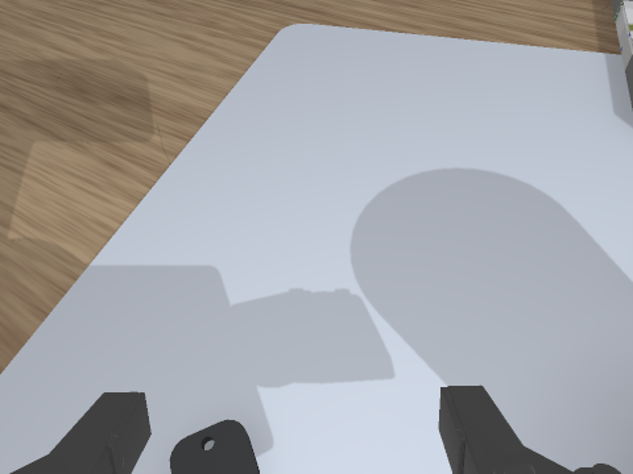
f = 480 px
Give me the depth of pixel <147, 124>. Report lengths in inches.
Roughly 10.4 in.
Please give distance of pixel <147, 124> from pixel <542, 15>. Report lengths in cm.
Roughly 25.6 cm.
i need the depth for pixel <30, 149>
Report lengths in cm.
Roughly 25.8 cm.
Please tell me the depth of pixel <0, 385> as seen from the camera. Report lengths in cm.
Roughly 16.8 cm.
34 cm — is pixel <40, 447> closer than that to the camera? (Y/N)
Y.
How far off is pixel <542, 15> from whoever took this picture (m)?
Roughly 0.305 m.
